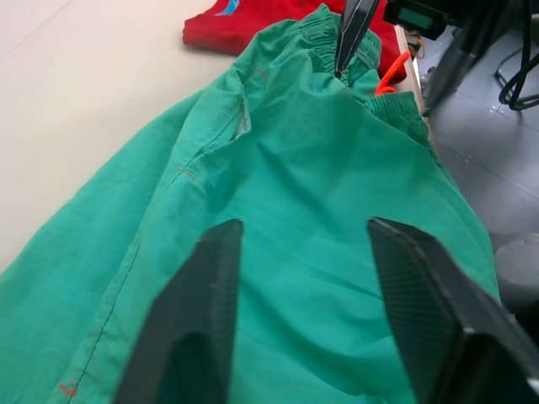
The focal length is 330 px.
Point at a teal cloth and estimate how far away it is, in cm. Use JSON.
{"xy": [285, 147], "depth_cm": 22.0}
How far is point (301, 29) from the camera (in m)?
0.283
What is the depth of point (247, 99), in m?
0.233
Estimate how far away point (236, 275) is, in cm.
8.0
